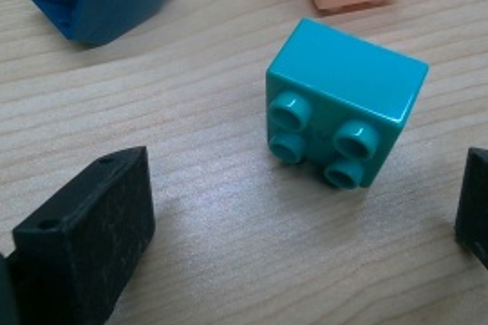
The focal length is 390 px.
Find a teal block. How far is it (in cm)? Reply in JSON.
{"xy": [342, 83], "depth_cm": 8.6}
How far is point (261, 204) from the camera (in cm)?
10.6
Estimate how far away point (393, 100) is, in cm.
8.3
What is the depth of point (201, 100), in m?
0.122
